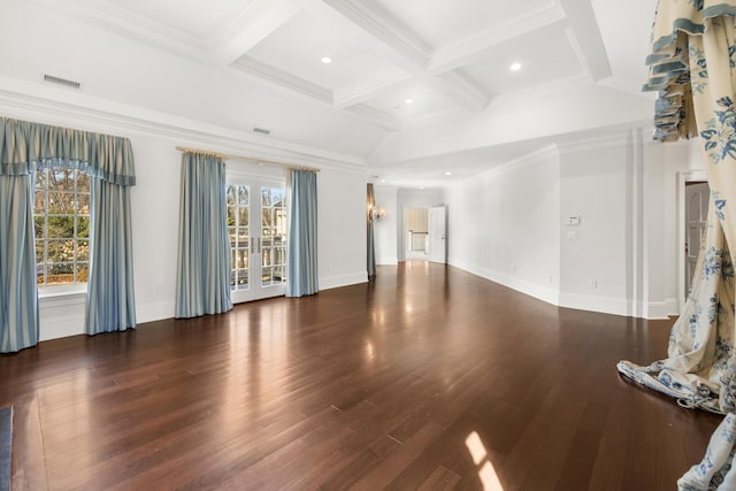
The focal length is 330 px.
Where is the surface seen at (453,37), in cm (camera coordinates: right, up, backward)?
(96, 233, -365)

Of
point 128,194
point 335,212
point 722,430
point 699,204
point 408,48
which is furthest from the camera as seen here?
point 335,212

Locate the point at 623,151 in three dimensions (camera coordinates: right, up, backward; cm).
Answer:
(388, 143, -494)

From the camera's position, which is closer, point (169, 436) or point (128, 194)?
point (169, 436)

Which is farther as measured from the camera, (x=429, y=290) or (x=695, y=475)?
(x=429, y=290)

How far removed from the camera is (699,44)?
42.5 inches

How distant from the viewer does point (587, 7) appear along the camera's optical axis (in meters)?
2.94

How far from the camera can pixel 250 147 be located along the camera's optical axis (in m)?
5.74

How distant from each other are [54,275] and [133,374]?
7.35 ft

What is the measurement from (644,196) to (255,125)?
6.20m

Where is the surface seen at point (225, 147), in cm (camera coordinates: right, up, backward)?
(-238, 164, -546)

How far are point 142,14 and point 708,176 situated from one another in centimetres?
459

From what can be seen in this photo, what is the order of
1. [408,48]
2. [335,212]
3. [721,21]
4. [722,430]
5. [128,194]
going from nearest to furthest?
[721,21], [722,430], [408,48], [128,194], [335,212]

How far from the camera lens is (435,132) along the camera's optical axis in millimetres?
6359

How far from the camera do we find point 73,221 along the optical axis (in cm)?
418

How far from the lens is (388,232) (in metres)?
11.7

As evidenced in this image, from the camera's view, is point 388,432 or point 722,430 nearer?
point 722,430

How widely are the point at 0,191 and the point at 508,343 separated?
5.82 m

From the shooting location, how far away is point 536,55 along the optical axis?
157 inches

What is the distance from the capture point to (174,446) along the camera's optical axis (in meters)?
2.00

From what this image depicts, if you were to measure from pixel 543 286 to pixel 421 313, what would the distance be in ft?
8.66

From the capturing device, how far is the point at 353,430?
2.16 m

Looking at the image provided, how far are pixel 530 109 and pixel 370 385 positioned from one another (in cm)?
476
